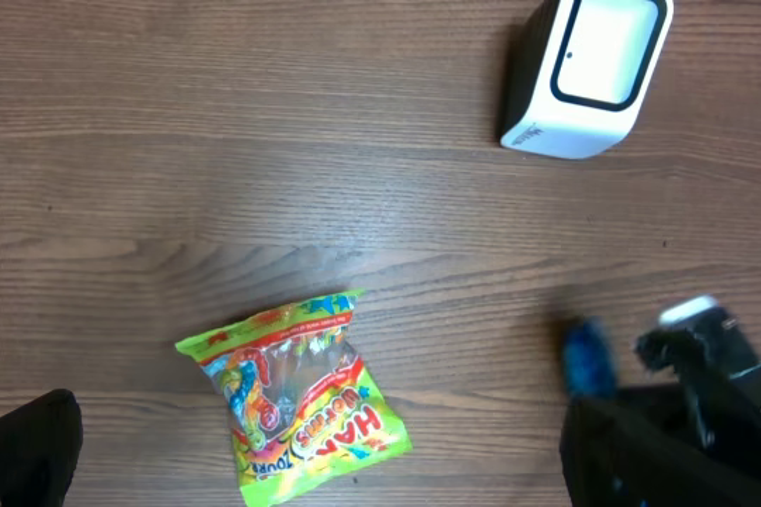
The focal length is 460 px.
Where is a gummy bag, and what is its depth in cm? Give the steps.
Pixel: (317, 428)
Endpoints: (266, 311), (324, 480)
Apparent size = √((324 - 266)² + (480 - 311)²) = 179 px
Actual size ≈ 14.6 cm
Distance from the camera = focal length × actual size / apparent size = 460 × 14.6 / 179 = 37.5 cm
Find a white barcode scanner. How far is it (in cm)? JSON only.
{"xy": [589, 47], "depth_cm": 34.0}
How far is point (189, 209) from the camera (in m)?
0.381
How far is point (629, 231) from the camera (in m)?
0.422
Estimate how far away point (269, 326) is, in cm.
33.6
